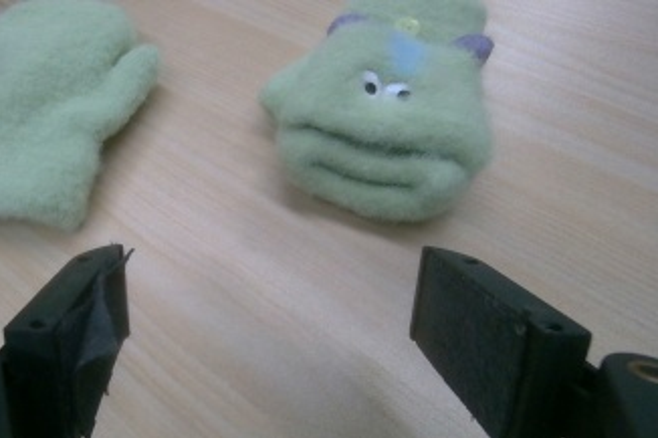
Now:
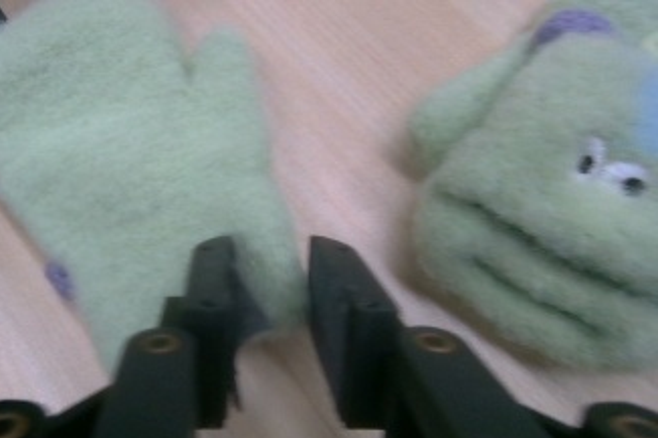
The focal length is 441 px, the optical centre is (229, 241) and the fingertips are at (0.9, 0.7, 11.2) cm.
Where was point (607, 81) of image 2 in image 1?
[366, 39]
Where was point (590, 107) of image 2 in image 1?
[358, 53]
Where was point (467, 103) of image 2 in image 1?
[294, 79]
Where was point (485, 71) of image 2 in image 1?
[303, 60]
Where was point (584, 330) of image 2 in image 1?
[405, 189]
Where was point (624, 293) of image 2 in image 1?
[416, 154]
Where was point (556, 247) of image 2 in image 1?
[364, 136]
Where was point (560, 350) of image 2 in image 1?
[396, 207]
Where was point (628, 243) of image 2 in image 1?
[405, 121]
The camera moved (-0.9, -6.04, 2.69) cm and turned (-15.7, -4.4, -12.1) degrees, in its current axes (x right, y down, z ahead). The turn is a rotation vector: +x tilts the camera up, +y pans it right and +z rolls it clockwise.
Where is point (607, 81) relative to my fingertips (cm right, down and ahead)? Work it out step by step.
Match in image 1: (366, 39)
Lens distortion: small
With the camera's turn undone = (366, 39) rotated by (15.7, 4.4, 12.1) degrees = (496, -95)
Disparity in y = -95 - 81 = -176 px
Pixels from centre = -95 - 241 = -336 px
Depth = (focal length * move down - pixels from centre * move ahead) / disparity = (441 * (-6.04) - (-336) * 2.69) / (-176) = (-2663.64 - (-903.84)) / (-176) = -1759.8 / (-176) = 10.0 cm
Right of the camera = (x - centre x) * depth / focal length = (607 - 229) * 10.0 / 441 = 8.6 cm
Down from the camera = (y - centre y) * depth / focal length = (81 - 241) * 10.0 / 441 = -3.6 cm
Offset = (right, down, depth) - fingertips = (8.6, -3.6, 10.0) - (0.9, 0.7, 11.2) = (7.7, -4.3, -1.2) cm
Between the fingers? no
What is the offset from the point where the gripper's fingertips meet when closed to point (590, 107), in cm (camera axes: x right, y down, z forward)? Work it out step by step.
Match in image 1: (358, 53)
Lens distortion: small
With the camera's turn undone = (358, 53) rotated by (15.7, 4.4, 12.1) degrees = (481, -77)
Disparity in y = -77 - 107 = -184 px
Pixels from centre = -77 - 241 = -318 px
Depth = (focal length * move down - pixels from centre * move ahead) / disparity = (441 * (-6.04) - (-318) * 2.69) / (-184) = (-2663.64 - (-855.42)) / (-184) = -1808.22 / (-184) = 9.8 cm
Right of the camera = (x - centre x) * depth / focal length = (590 - 229) * 9.8 / 441 = 8.0 cm
Down from the camera = (y - centre y) * depth / focal length = (107 - 241) * 9.8 / 441 = -3.0 cm
Offset = (right, down, depth) - fingertips = (8.0, -3.0, 9.8) - (0.9, 0.7, 11.2) = (7.1, -3.7, -1.4) cm
Between the fingers? no
